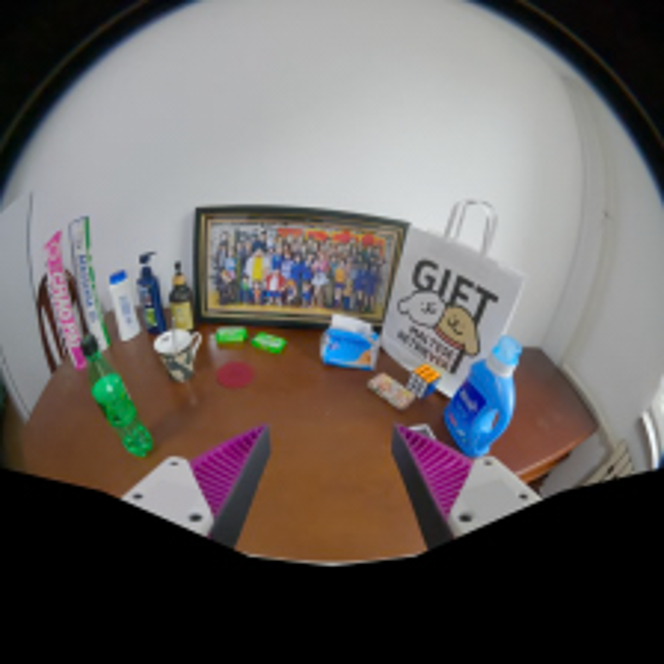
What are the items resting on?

They are on a brown wooden table against a white wall.

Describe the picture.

A gripper with purple-ridged fingers faces a table holding bottles, a patterned mug, a framed group photo, a tissue pack, a paper gift bag and a blue jug.

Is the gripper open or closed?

The gripper is open, with its two jaws apart.

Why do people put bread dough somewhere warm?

To help it rise.

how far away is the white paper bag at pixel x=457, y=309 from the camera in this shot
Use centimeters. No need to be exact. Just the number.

53

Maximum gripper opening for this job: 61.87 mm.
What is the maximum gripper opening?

The maximum gripper opening is 61.87 mm.

